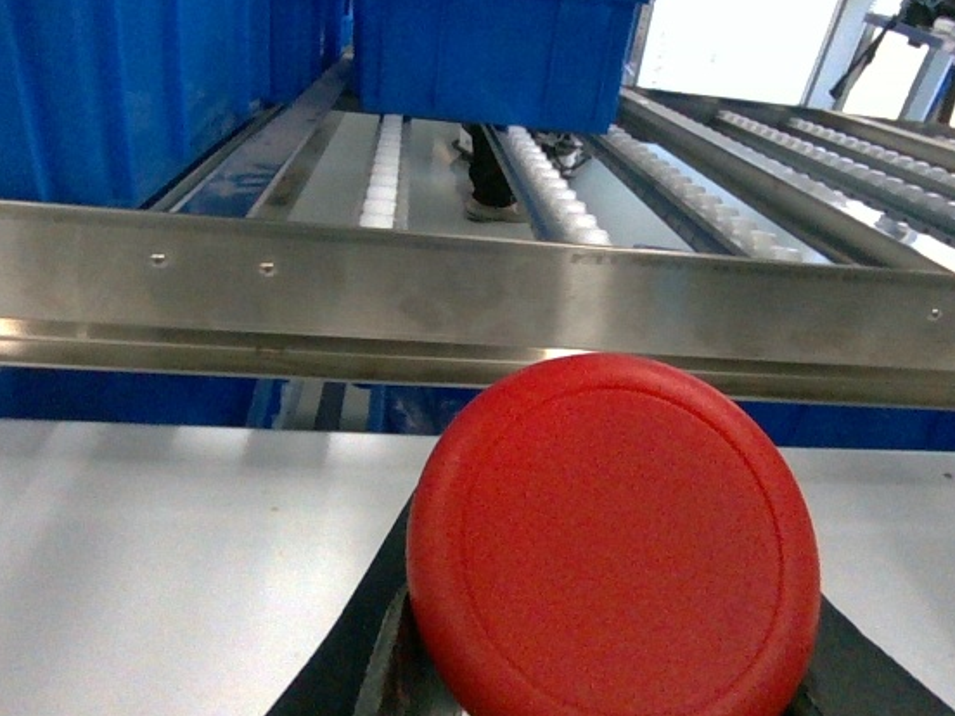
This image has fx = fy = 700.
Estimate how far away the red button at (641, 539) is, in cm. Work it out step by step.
Physical span ~ 3.9 cm
Edge pixels: (407, 539), (815, 539)
Span in the image = 815 - 407 = 408 px
Depth = focal length * physical span / span in the image = 700 * 3.9 / 408 = 6.7 cm
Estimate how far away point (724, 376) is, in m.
0.449
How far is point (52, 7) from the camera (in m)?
0.325
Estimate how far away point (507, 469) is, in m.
0.066
